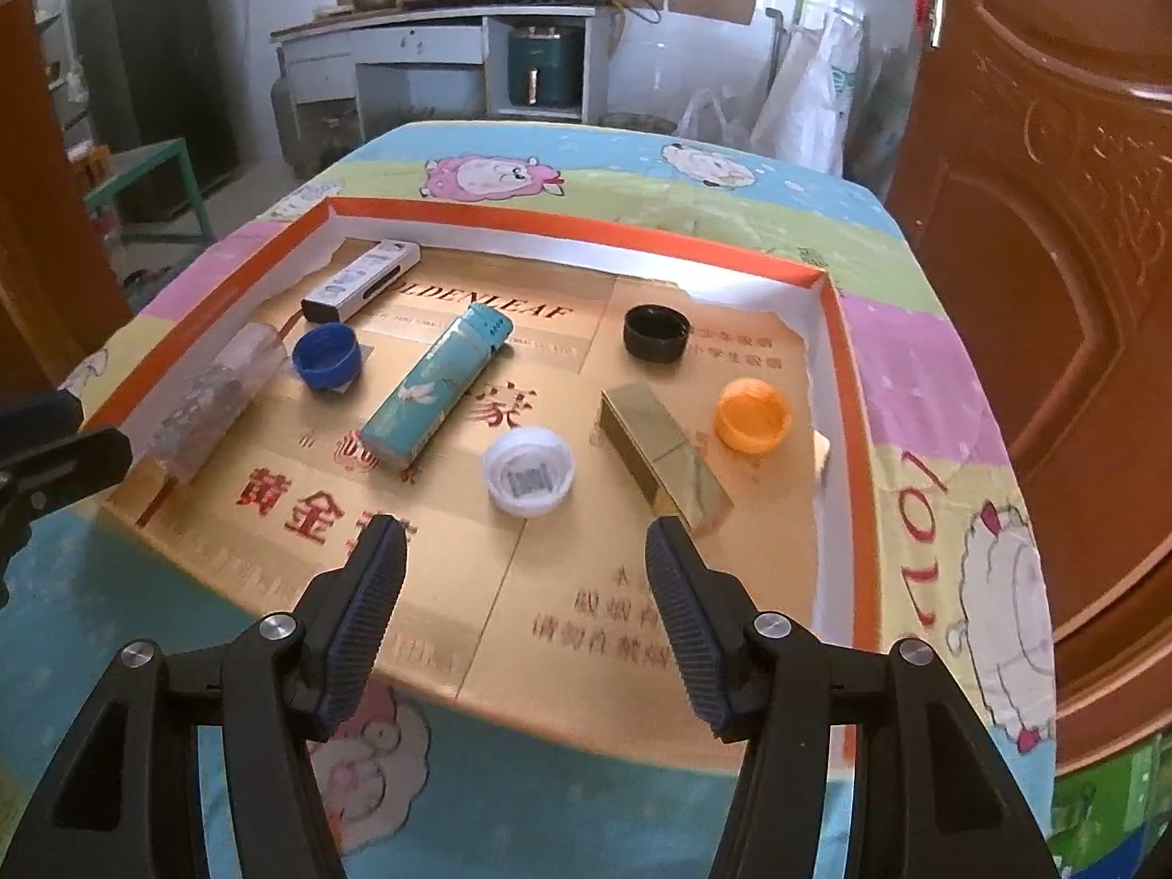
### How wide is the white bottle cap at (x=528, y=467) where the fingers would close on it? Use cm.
approx. 3.1 cm

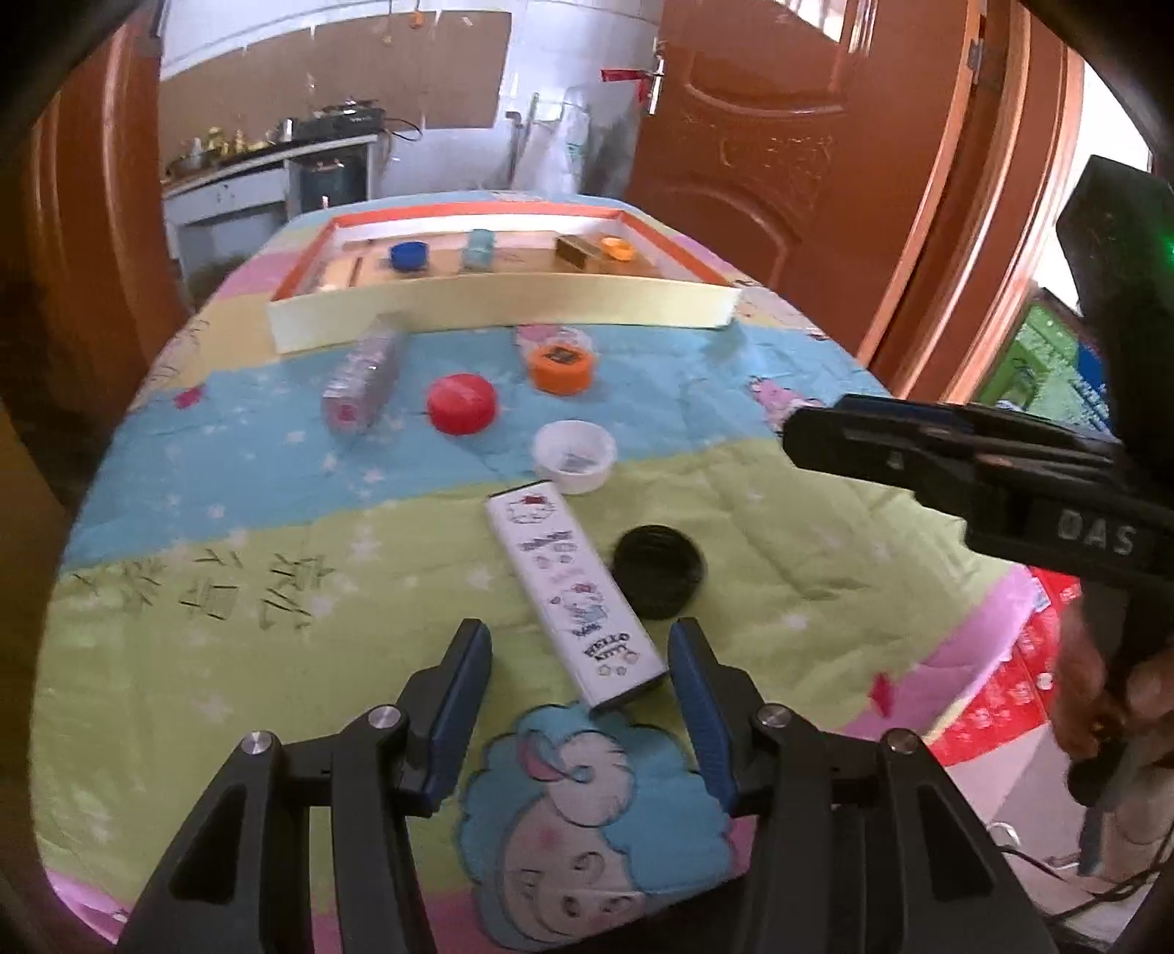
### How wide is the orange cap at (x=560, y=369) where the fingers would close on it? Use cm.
approx. 3.2 cm

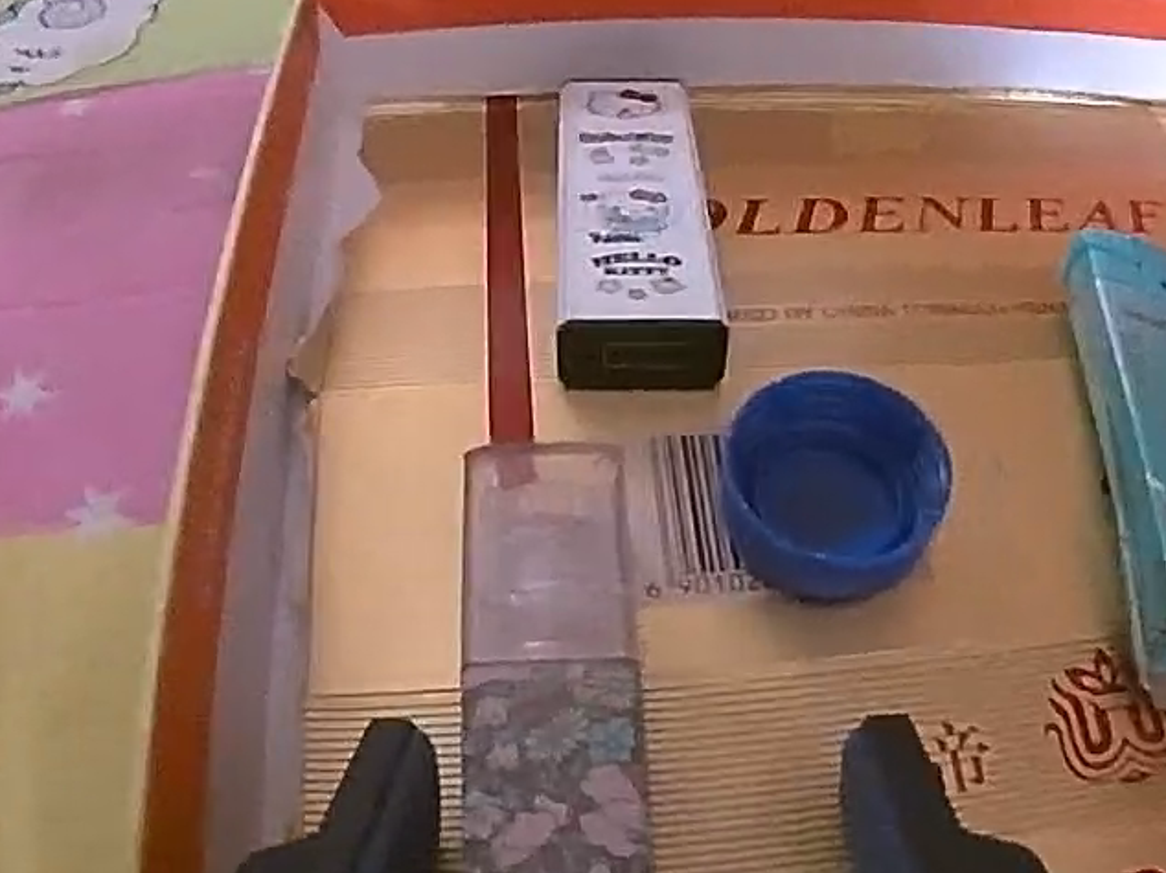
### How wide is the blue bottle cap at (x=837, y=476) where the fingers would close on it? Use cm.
approx. 3.0 cm

